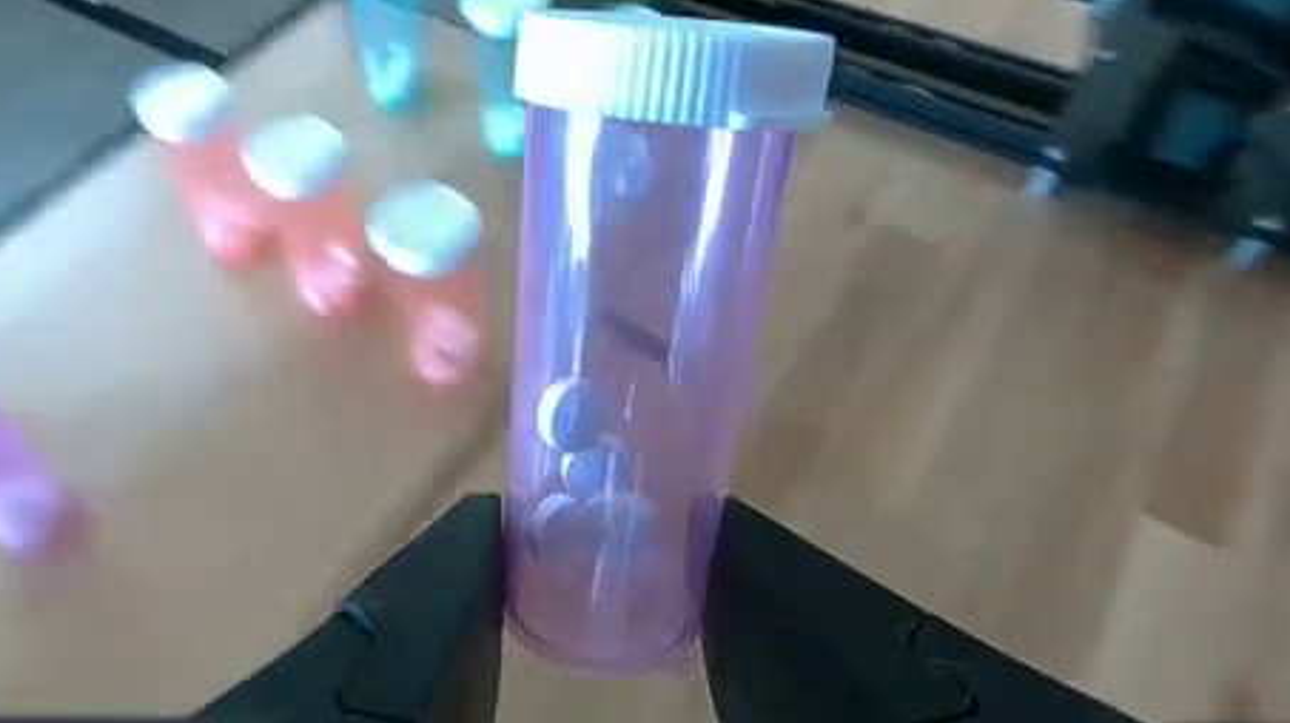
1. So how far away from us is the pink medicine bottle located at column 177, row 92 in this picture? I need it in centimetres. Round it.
Approximately 28 cm.
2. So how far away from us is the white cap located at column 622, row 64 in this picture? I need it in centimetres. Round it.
Approximately 8 cm.
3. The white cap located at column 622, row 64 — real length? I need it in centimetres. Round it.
Best guess, 3 cm.
